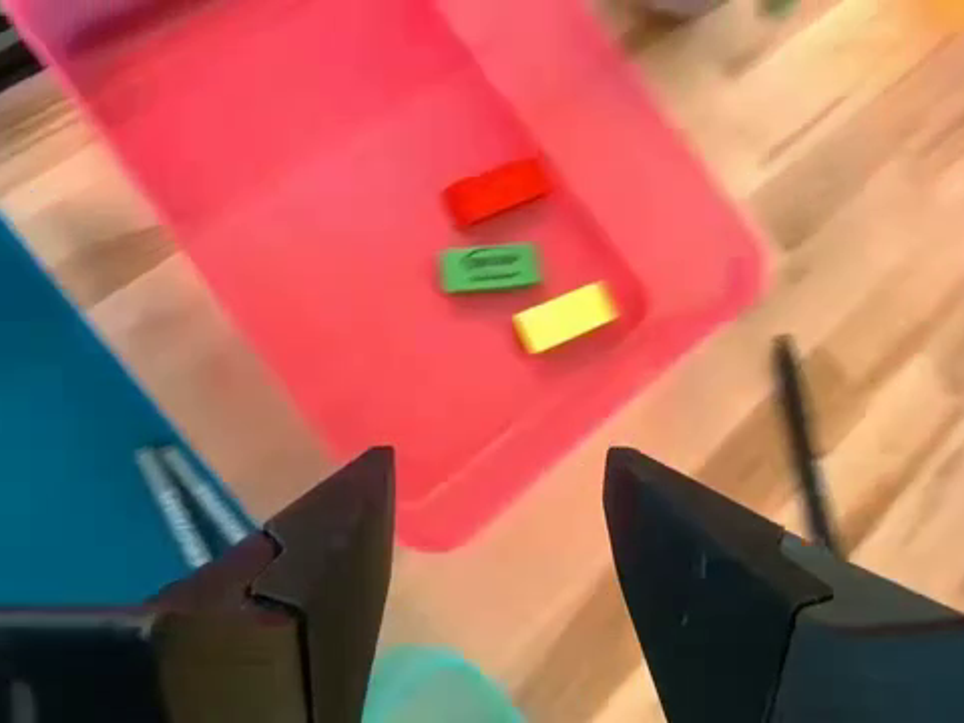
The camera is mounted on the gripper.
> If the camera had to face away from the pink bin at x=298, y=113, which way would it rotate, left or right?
right
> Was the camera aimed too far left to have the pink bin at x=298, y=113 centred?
no
